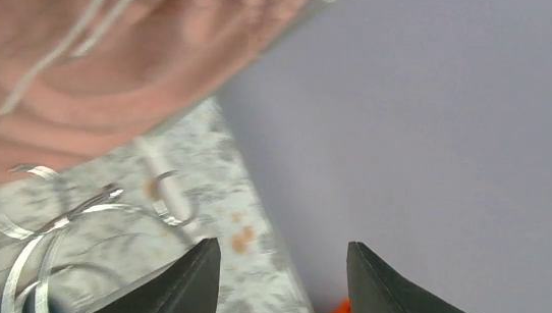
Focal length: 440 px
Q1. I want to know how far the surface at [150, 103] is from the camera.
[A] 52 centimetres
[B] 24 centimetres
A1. [A] 52 centimetres

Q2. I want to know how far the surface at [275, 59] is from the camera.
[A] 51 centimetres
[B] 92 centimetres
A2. [B] 92 centimetres

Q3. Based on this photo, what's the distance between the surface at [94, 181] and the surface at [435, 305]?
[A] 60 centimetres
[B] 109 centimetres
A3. [A] 60 centimetres

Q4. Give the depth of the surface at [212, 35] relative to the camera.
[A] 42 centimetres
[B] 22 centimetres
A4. [A] 42 centimetres

